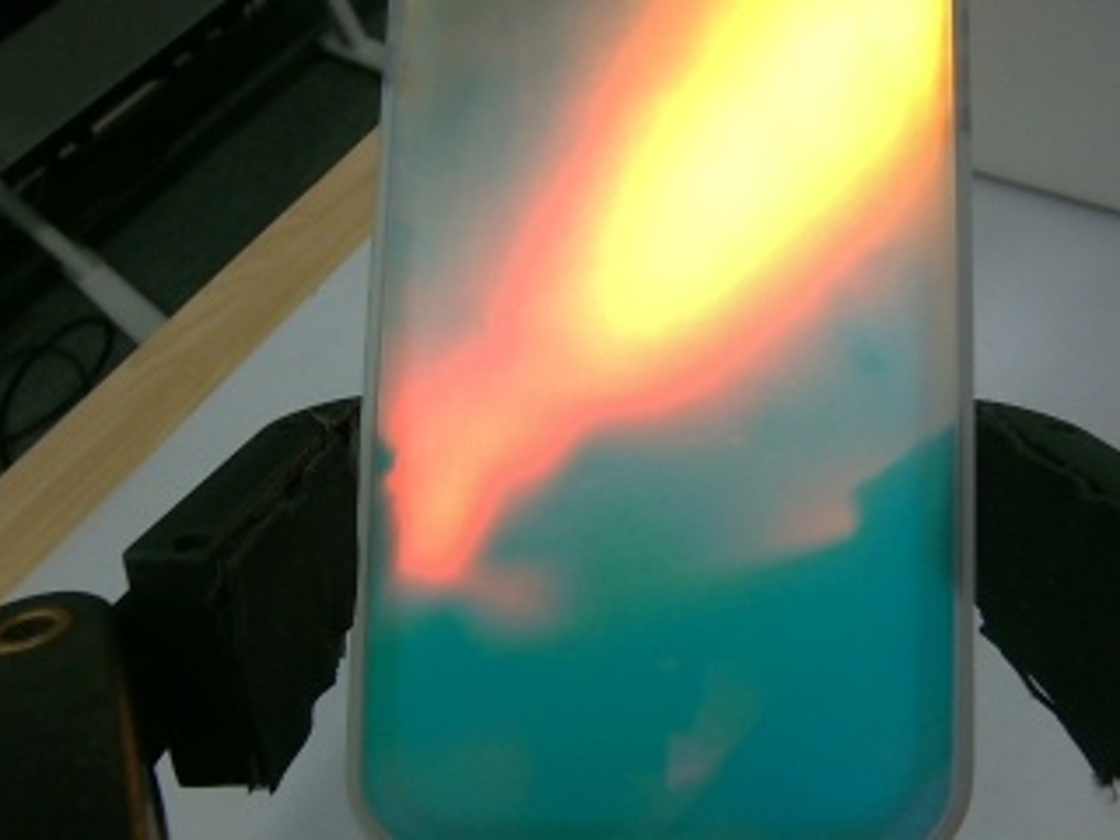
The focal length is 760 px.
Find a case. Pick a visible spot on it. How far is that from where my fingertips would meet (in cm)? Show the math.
Where the fingertips would meet: pixel (656, 471), depth ≈ 11.4 cm
Case: pixel (673, 439), depth ≈ 8.0 cm
Ahead = object depth − fingertip depth = 8.0 − 11.4 = -3.4 cm
Right of the fingertips ≈ -0.1 cm
Down from the fingertips ≈ -0.6 cm
Straight-line distance = √(ahead² + right² + down²) = √((-3.4)² + (-0.1)² + (-0.6)²) = 3.5 cm
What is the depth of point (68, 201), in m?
1.727
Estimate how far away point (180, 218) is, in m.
1.591
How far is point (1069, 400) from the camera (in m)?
0.247
